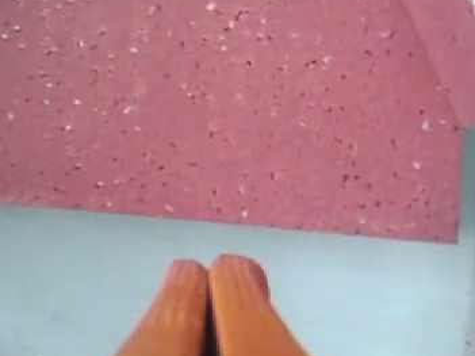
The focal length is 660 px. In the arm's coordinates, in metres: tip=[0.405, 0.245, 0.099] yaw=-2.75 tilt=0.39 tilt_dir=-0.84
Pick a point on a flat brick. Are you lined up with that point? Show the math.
Flat brick: at (123, 37)
Where the gripper would land: (251, 224)
Offset right in the image: about -0.035 m
Offset up in the image: about 0.059 m
Image right, in the arm's axes = (cos(yaw), sin(yaw)) = (cos(-2.75), sin(-2.75)) = (-0.924, -0.382)
Image up, in the arm's axes = (-sin(yaw), cos(yaw)) = (0.382, -0.924)
Move = offset right * image right + offset up * image up = -0.035 * (-0.924, -0.382) + 0.059 * (0.382, -0.924) = (0.055, -0.041) m
New position = tip + move = (0.405, 0.245) + (0.055, -0.041) = (0.460, 0.204) m
Length of the move = sqrt(0.055^2 + (-0.041)^2) = 0.069 m
Lined up (within 0.02 m)? 0.069 >= 0.02, so no
